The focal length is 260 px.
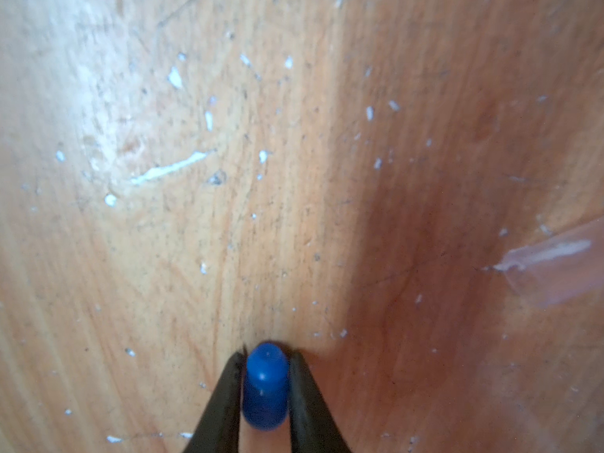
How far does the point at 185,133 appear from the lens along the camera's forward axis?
0.208 ft

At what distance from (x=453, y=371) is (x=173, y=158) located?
12.6cm

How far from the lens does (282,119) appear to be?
0.217 ft

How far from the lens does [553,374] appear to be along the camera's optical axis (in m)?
0.125

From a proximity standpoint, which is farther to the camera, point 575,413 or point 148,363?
point 575,413

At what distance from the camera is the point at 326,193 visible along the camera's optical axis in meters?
0.076

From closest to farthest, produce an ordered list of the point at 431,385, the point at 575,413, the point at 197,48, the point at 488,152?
the point at 197,48, the point at 488,152, the point at 431,385, the point at 575,413

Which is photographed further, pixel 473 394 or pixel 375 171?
pixel 473 394

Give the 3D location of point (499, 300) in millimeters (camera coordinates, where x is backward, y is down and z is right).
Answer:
(-103, 24, 67)

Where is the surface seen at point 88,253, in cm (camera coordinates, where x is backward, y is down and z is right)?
(-7.1, 0.7, -6.4)

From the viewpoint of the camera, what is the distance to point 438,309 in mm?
100

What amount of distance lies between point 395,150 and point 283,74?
0.035 metres

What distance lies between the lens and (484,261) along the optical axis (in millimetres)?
95

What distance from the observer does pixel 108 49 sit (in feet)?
0.175

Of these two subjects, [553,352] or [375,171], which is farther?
[553,352]

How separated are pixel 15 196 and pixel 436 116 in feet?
0.374

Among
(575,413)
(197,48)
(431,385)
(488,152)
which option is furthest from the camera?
(575,413)

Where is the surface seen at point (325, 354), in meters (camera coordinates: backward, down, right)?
(-0.101, 0.044, 0.008)

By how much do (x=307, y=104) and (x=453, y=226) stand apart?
0.056m

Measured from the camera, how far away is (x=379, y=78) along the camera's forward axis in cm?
6.6

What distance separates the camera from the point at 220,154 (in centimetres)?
6.7

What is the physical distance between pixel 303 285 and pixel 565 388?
12.7 cm

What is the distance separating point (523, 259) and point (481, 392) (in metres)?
0.061
